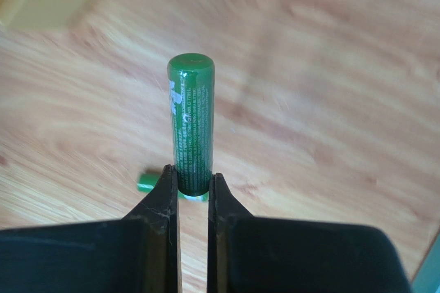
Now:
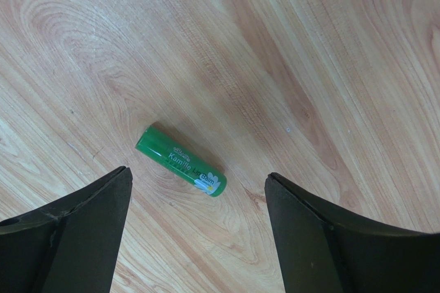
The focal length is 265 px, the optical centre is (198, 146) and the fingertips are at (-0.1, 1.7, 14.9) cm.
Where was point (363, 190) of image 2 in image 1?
[329, 142]
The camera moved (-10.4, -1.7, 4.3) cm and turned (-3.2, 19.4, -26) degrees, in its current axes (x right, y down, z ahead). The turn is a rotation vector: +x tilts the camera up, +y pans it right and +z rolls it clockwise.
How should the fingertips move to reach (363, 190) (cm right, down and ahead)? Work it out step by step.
Match in image 1: (329, 142)
Lens distortion: small
Without the rotation = (329, 142) rotated by (3.2, -19.4, 26) degrees = (226, 162)
Disparity in x = 226 - 363 = -137 px
Pixels from centre = 226 - 198 = 28 px
Depth = (focal length * move right - pixels from centre * move ahead) / disparity = (265 * (-10.4) - 28 * 4.3) / (-137) = (-2756 - 120.4) / (-137) = -2876.4 / (-137) = 21.0 cm
Right of the camera = (x - centre x) * depth / focal length = (363 - 198) * 21.0 / 265 = 13.1 cm
Down from the camera = (y - centre y) * depth / focal length = (190 - 146) * 21.0 / 265 = 3.5 cm
Offset = (right, down, depth) - fingertips = (13.1, 3.5, 21.0) - (-0.1, 1.7, 14.9) = (13.2, 1.8, 6.1) cm
Would the fingertips close on that exact spot? no
